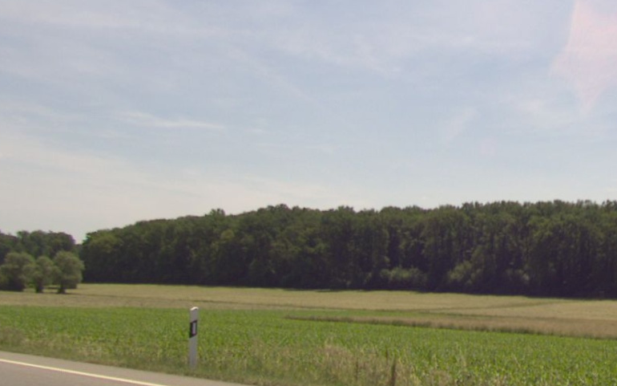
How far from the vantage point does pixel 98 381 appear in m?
12.8

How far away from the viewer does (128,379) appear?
12825 mm

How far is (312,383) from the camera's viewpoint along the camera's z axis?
13.1m

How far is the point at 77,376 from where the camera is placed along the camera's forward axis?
1342cm

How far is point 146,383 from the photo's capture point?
39.8 feet

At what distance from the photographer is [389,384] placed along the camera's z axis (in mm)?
11720

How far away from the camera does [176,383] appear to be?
38.9ft
